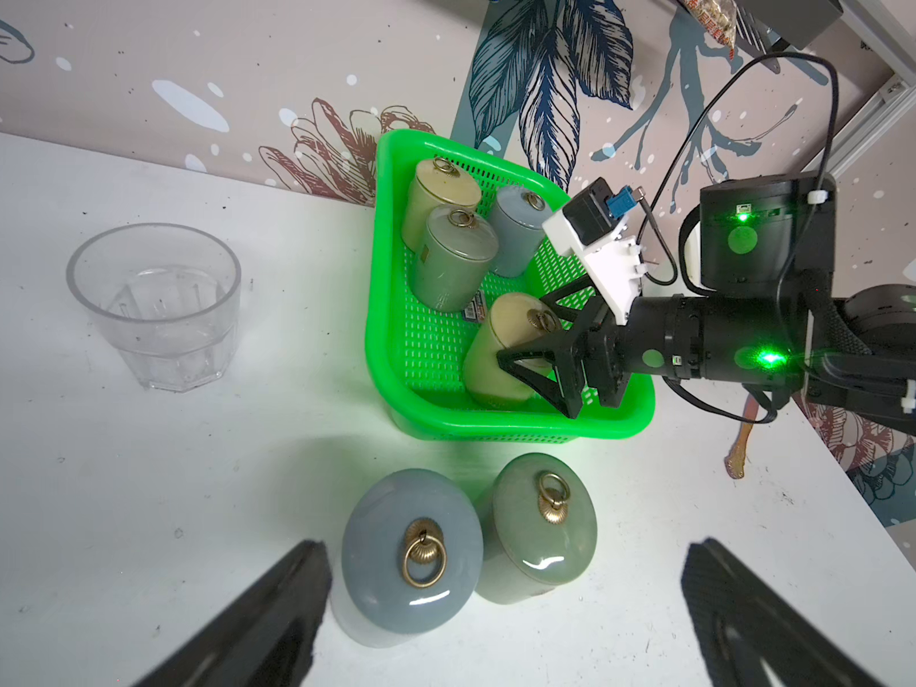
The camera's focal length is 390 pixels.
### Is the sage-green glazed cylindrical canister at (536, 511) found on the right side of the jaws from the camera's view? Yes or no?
Yes

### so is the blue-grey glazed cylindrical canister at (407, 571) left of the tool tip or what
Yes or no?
Yes

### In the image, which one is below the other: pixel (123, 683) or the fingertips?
Pixel (123, 683)

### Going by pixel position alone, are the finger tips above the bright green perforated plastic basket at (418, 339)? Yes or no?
No

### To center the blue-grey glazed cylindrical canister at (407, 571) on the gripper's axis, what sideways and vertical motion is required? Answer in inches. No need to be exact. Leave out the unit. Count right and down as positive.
[-2, 4]

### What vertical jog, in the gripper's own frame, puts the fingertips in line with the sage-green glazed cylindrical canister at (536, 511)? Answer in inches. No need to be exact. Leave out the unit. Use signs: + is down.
5

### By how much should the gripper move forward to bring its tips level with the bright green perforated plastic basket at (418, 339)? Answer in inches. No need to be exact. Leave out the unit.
12

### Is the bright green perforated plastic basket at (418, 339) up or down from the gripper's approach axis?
down

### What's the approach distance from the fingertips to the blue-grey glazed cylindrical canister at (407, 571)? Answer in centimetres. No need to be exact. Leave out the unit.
6

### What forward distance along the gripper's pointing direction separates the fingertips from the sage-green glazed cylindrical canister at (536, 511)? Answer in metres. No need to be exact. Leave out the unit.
0.11

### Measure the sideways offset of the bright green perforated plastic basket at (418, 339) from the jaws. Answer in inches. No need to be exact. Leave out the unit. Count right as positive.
-4

